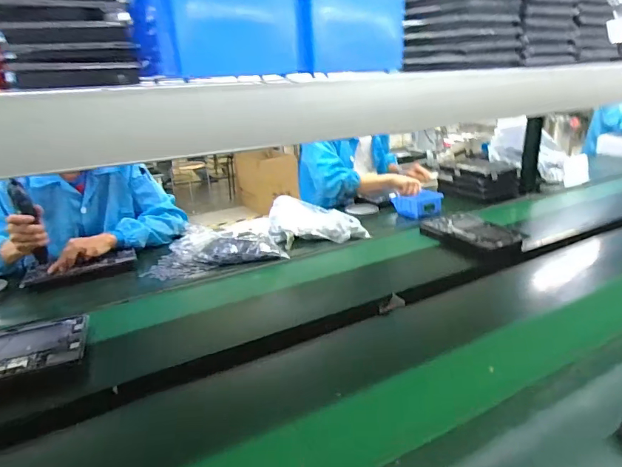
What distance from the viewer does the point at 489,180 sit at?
4.767 feet

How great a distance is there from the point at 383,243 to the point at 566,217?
0.825 m

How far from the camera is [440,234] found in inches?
47.15

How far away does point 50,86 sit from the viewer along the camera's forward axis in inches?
22.81

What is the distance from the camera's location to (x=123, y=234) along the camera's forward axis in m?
1.145

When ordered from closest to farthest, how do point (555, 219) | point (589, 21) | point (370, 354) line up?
point (370, 354) < point (589, 21) < point (555, 219)

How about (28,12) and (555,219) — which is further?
(555,219)

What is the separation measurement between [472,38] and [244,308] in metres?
0.868

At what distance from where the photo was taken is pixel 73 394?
764 mm

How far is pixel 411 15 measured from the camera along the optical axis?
90.8 centimetres

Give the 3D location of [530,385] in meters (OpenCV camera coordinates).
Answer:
(0.330, 0.228, 0.646)

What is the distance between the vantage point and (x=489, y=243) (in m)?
1.084

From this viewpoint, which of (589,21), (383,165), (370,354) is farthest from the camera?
(383,165)

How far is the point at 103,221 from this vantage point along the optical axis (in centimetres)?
119.2

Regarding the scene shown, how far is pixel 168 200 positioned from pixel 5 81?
0.727 meters

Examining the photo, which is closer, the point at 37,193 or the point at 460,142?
the point at 37,193

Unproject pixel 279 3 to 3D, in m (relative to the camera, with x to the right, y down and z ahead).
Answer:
(-0.043, -0.319, 0.591)

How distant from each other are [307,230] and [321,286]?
7.80 inches

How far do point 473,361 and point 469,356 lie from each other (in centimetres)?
1.7

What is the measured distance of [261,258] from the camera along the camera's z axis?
1.096 m

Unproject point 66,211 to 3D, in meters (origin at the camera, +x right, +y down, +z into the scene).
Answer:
(-0.644, -0.059, 1.132)

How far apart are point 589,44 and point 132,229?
49.16 inches

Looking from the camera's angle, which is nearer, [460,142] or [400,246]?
[400,246]
